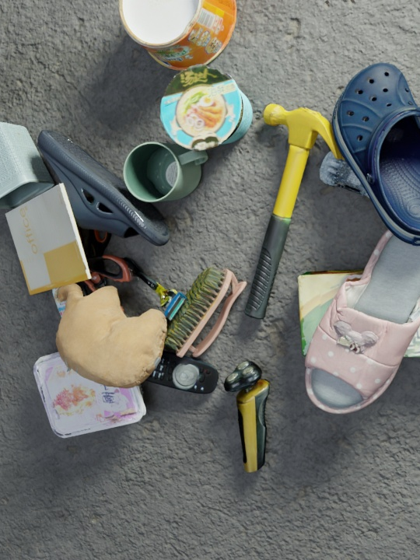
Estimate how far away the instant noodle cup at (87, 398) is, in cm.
114.5
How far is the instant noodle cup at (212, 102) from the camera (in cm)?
97.8
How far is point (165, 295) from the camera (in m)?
1.07
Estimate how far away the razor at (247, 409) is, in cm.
105.7
